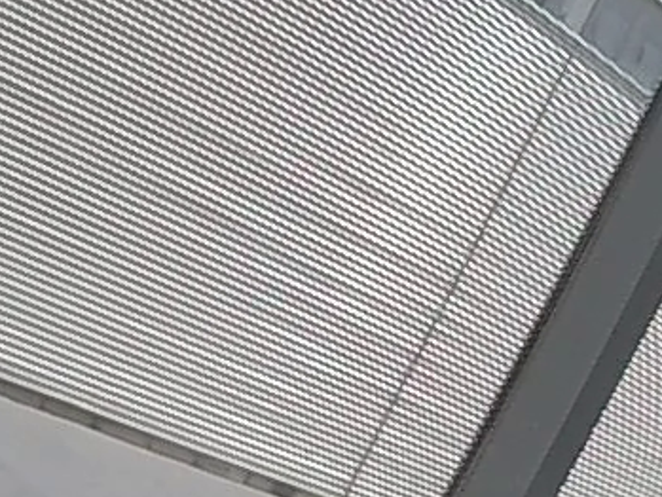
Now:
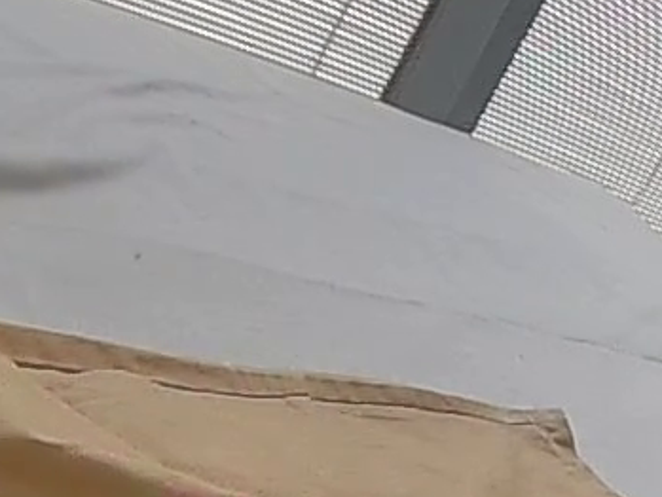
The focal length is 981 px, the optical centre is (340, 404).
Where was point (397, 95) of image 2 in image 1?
out of view
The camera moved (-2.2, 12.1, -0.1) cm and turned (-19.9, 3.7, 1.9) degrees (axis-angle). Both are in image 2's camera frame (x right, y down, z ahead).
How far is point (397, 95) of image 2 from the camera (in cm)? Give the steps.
In image 1: out of view, so can't triangulate
Depth by eye ≈ 155.7 cm
